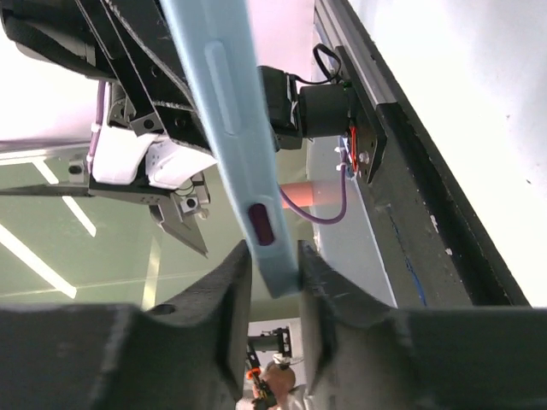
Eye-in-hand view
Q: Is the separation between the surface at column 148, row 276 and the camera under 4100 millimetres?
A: yes
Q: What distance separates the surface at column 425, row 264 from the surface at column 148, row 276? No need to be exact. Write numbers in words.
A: one thousand six hundred twenty-eight millimetres
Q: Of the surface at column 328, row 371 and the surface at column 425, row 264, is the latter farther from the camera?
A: yes
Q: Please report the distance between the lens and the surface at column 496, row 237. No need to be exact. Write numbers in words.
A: one hundred eighty-three millimetres
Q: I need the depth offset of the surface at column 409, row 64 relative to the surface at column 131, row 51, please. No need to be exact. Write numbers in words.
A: ninety-three millimetres
